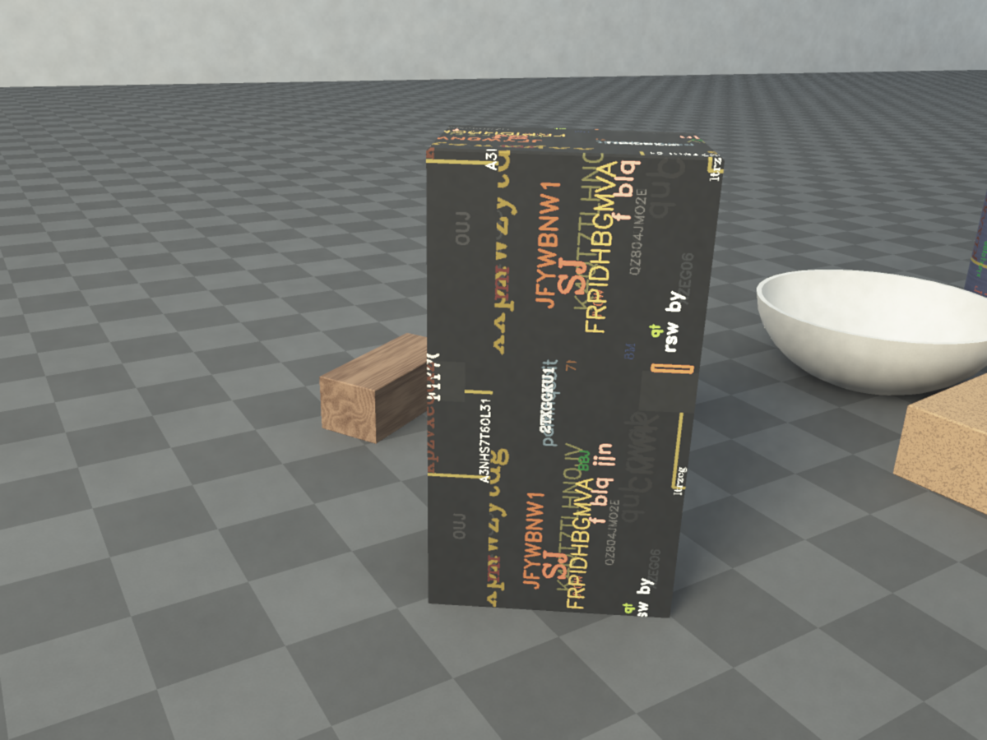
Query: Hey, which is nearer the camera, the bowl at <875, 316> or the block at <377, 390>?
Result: the block
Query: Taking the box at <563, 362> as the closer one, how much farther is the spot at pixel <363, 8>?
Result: around 239.6 centimeters
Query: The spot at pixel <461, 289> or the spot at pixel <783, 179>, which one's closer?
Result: the spot at pixel <461, 289>
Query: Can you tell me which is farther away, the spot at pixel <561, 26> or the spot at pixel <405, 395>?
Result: the spot at pixel <561, 26>
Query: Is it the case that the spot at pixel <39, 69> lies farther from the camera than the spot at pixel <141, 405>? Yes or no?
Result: yes
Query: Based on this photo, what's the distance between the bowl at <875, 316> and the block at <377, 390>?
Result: around 36.7 centimeters
